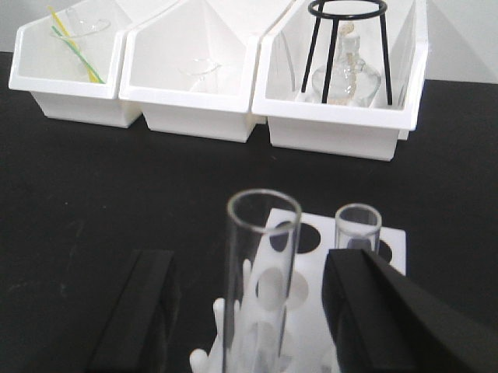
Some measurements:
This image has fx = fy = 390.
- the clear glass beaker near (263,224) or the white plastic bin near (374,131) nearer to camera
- The clear glass beaker
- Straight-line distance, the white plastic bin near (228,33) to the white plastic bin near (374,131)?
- 308 mm
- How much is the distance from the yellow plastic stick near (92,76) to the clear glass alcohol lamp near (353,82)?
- 350 mm
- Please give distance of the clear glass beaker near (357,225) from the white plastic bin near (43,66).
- 498 mm
